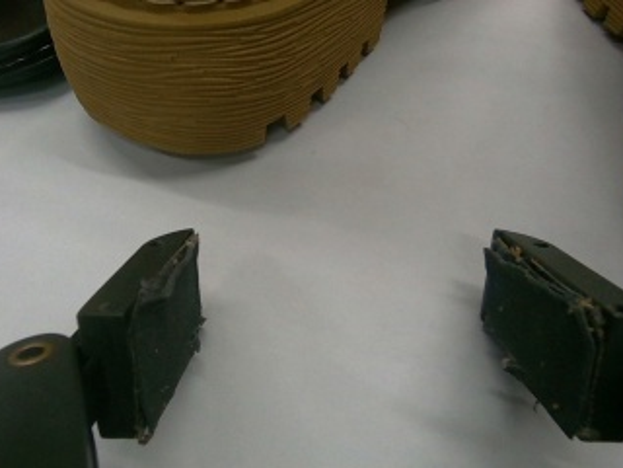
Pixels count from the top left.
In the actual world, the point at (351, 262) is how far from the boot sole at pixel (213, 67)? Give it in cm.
Straight line: 6.2cm.
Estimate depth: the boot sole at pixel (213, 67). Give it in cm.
About 10.6cm from the camera.
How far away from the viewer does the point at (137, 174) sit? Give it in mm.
About 132mm from the camera.
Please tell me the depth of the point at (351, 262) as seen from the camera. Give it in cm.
About 11.5cm.
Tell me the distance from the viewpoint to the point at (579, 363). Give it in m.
It's 0.065m away.
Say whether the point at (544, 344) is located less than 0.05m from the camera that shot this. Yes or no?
No.
